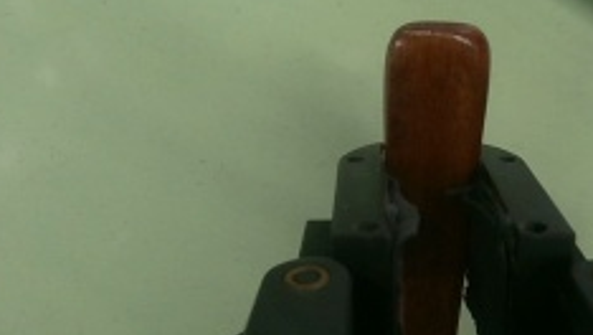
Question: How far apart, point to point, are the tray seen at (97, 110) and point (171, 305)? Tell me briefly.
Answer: Roughly 0.067 metres in a straight line.

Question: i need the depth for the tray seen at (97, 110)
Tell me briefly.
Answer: About 0.187 metres.

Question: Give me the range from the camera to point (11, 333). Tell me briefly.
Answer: 0.205 metres or so.

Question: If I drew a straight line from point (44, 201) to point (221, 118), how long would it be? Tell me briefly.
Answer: Roughly 0.069 metres in a straight line.

